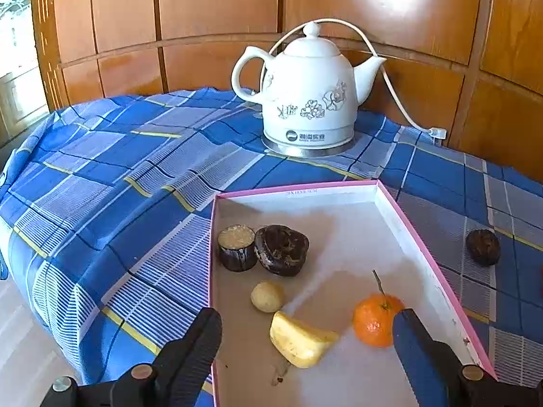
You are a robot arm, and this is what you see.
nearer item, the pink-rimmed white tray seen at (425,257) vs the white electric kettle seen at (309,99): pink-rimmed white tray
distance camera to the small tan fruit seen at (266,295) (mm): 223
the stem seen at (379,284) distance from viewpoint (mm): 259
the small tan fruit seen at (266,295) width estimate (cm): 2.6
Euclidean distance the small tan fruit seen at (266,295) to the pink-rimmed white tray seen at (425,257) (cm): 14.3
